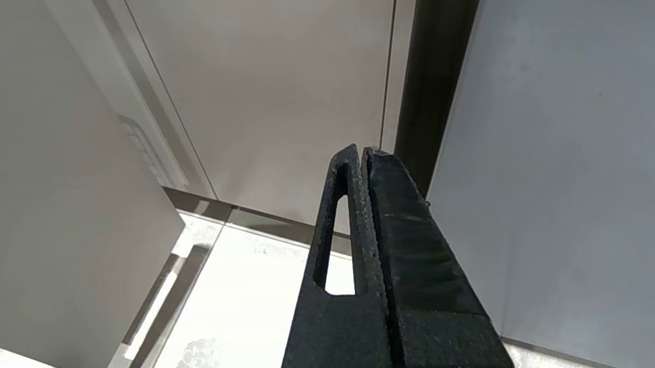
Taking the spot at pixel (518, 28) as the reference, the spot at pixel (222, 175) is farther away by 51 cm.
Along the camera's viewing axis, the spot at pixel (271, 270) is 90 cm out.
distance from the spot at pixel (518, 28) to the spot at pixel (222, 175) is roughly 62 cm
Measured from the camera, the farther of the spot at pixel (178, 293) and the spot at pixel (514, 137) is the spot at pixel (178, 293).
The estimated depth of the spot at pixel (335, 10) from the camera is 44 cm.
